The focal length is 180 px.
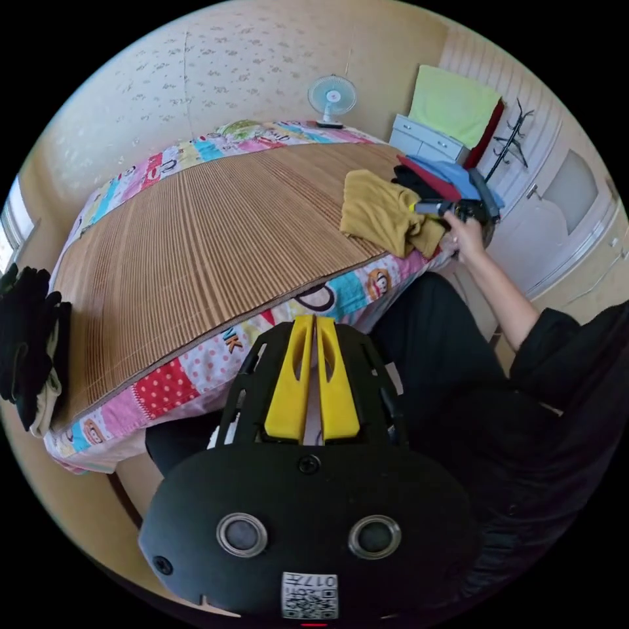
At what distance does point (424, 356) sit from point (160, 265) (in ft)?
1.82

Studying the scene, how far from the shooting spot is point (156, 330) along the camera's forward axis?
0.23 m

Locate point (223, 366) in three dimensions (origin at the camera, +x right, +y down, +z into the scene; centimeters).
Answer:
(-13.6, 6.6, 24.1)

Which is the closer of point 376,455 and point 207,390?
point 376,455

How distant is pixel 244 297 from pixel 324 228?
0.22 meters

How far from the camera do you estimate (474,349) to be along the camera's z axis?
264 mm

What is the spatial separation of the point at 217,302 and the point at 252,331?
0.248 ft

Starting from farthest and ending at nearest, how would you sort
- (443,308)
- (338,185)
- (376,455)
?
(338,185), (443,308), (376,455)

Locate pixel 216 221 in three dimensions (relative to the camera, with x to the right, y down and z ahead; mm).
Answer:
(-228, -222, 342)

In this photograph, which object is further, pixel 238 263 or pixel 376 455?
pixel 238 263

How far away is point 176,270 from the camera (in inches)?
11.02

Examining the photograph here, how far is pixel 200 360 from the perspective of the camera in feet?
0.76

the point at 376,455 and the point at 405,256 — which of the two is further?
the point at 405,256

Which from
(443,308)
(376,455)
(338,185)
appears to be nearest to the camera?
(376,455)

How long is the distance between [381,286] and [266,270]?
0.21 meters

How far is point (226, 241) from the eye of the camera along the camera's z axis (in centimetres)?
31.9

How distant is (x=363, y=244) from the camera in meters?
0.34

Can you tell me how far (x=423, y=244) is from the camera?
353mm

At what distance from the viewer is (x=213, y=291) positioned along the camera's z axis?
0.27m

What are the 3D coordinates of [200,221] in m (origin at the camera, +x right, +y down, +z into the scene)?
(-0.274, -0.230, 0.339)

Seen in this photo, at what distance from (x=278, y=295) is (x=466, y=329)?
353 millimetres

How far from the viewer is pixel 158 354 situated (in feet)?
0.70

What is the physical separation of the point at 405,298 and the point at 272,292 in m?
0.29
